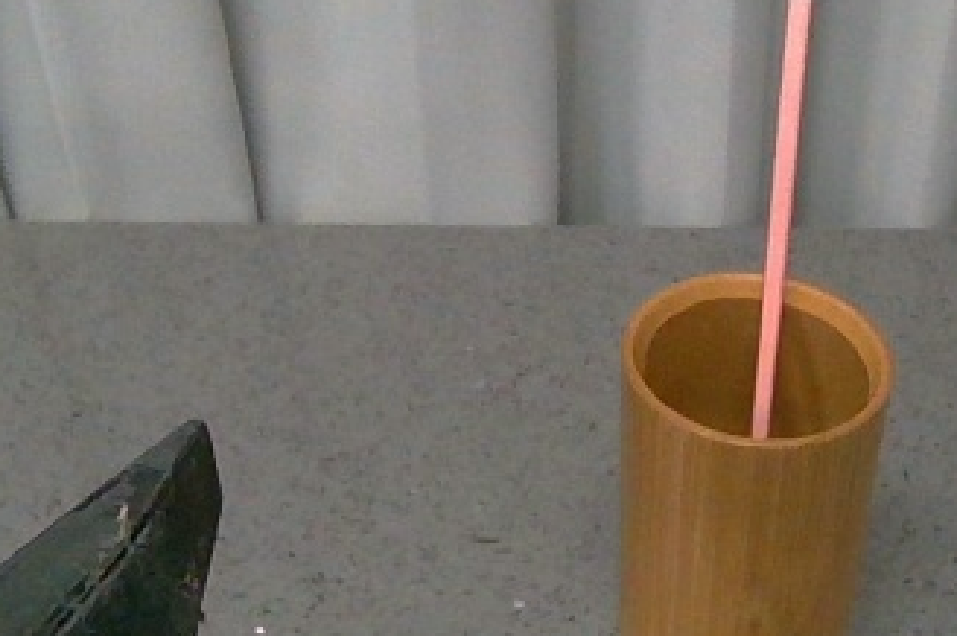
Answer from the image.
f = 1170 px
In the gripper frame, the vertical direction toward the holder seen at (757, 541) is down.
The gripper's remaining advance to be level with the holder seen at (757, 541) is 168 mm.
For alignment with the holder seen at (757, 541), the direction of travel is right.
